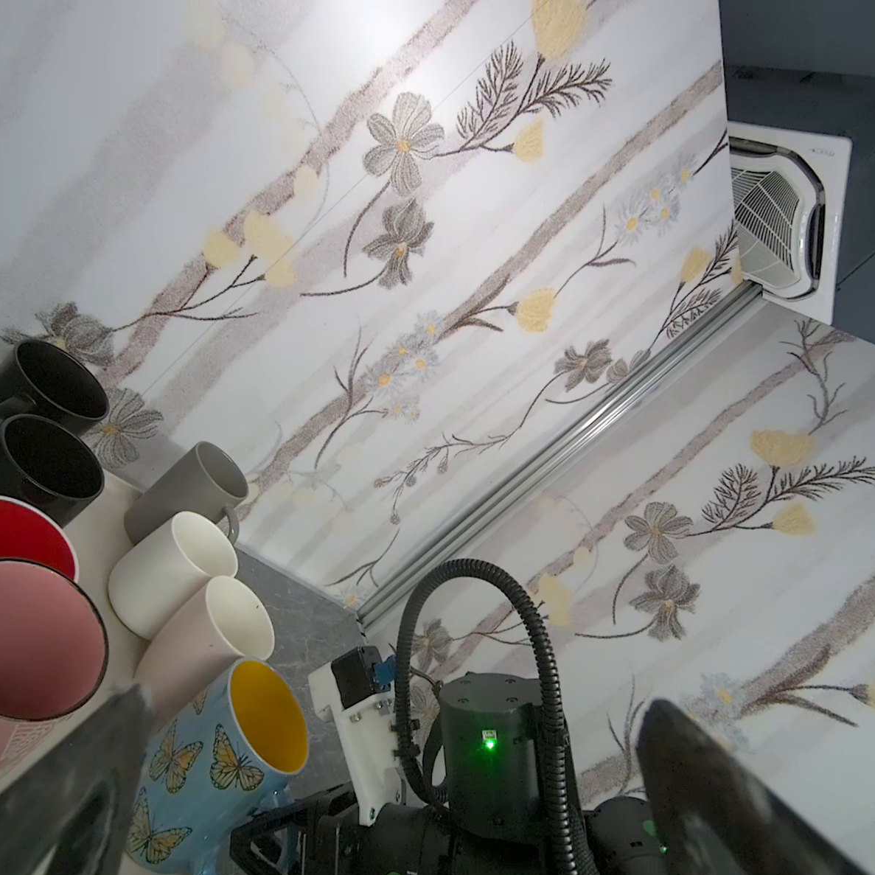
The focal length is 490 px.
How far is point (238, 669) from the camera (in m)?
0.367
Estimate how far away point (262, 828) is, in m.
0.320
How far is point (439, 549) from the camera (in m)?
0.979
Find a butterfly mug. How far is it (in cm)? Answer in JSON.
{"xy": [230, 750], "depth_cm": 32.6}
